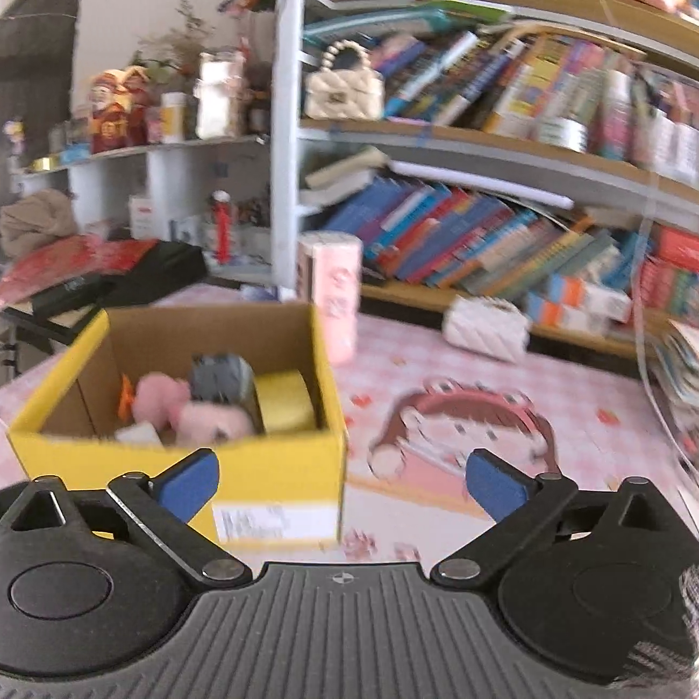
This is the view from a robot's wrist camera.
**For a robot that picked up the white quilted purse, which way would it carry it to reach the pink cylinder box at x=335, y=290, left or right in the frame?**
left

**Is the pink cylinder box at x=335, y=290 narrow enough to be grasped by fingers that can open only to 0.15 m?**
yes

